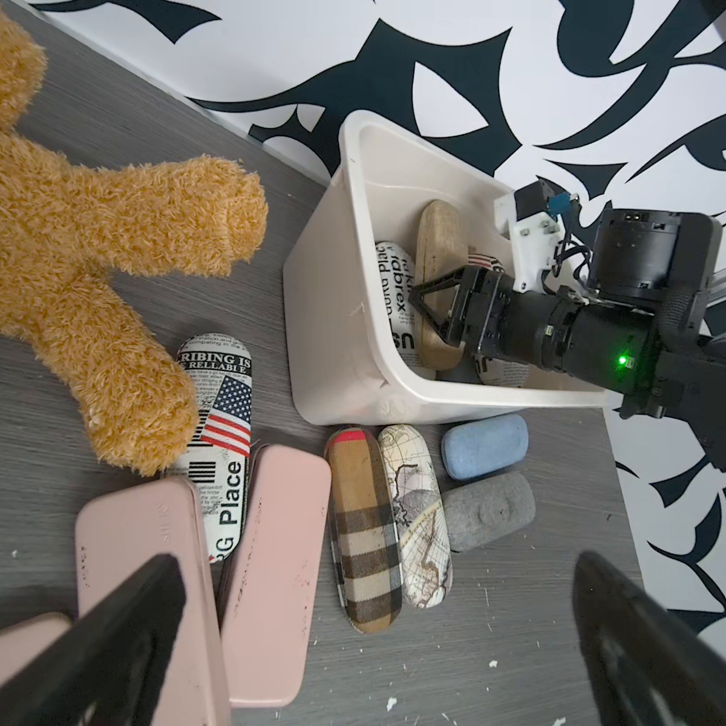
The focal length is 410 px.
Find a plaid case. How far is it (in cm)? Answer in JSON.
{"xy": [366, 558], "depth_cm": 34.1}
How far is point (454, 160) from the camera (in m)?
0.397
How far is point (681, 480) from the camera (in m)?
0.724
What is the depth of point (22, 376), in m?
0.280
